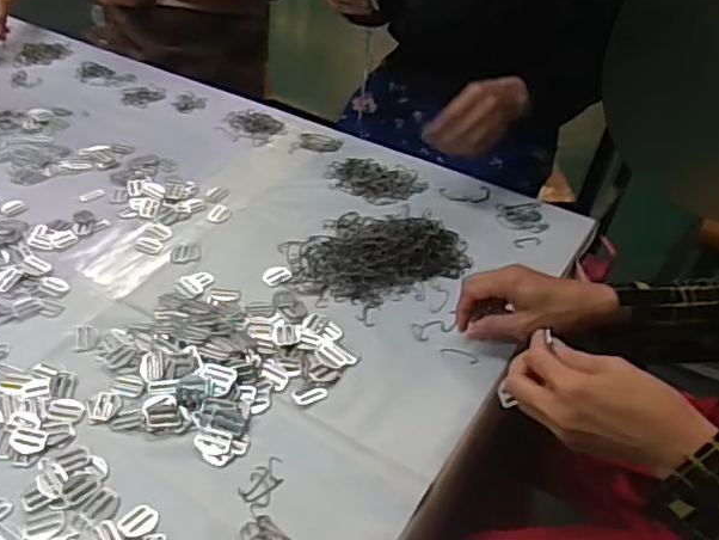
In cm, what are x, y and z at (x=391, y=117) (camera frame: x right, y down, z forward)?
(4.9, -26.0, 120.2)

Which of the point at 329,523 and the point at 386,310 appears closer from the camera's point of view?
the point at 329,523

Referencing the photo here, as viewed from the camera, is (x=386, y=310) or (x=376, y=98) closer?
(x=386, y=310)

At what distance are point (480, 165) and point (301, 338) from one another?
0.536 m

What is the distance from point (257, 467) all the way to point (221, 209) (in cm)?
38.1

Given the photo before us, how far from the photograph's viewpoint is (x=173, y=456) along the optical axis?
22.17 inches

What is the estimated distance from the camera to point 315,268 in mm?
775

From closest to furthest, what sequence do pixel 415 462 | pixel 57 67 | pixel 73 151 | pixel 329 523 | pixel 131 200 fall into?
1. pixel 329 523
2. pixel 415 462
3. pixel 131 200
4. pixel 73 151
5. pixel 57 67

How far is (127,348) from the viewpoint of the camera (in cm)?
64.1

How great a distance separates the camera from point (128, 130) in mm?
992

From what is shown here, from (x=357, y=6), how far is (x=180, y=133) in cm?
30.4

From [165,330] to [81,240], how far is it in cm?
20.1

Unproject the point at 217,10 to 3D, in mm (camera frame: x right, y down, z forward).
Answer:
(-276, -501, 1309)

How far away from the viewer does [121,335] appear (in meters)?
0.657

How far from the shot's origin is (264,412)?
612 millimetres

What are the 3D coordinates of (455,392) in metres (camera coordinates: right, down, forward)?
(0.089, 0.118, 0.661)

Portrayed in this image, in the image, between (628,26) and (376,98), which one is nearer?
(628,26)

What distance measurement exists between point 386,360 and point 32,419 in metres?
0.344

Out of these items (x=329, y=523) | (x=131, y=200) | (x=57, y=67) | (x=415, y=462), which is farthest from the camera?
(x=57, y=67)

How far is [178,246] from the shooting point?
2.572 feet

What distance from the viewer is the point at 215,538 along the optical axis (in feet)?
1.680

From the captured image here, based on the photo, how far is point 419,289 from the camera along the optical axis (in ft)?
2.521

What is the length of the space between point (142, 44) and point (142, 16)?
0.171 feet
